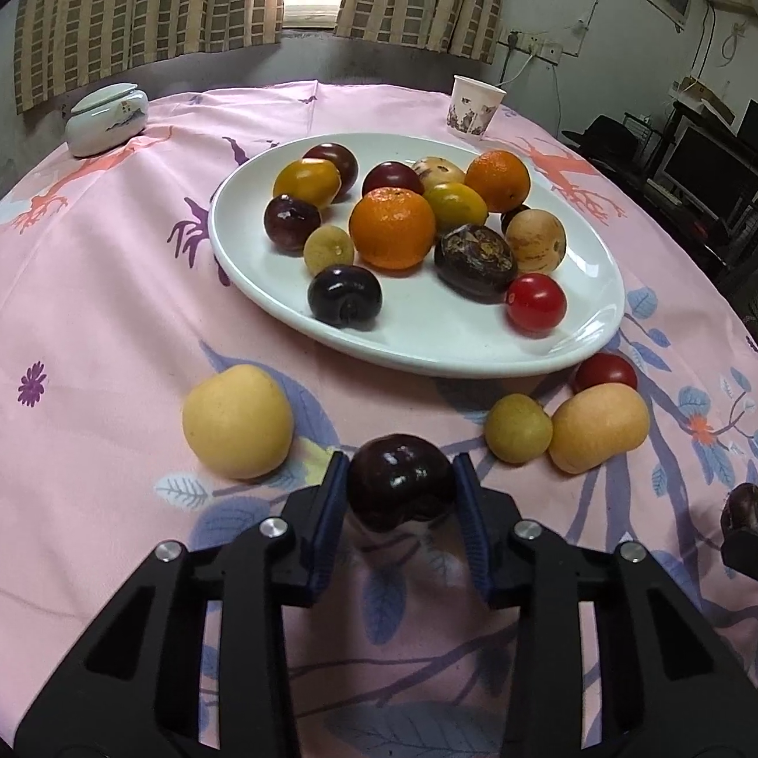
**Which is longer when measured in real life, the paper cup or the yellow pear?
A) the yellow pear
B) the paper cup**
B)

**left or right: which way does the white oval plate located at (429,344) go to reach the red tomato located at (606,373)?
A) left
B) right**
B)

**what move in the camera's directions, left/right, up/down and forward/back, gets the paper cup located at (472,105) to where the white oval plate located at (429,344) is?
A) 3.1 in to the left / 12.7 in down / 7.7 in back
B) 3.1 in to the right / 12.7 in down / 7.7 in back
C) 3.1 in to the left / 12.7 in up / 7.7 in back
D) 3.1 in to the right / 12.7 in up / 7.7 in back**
A)

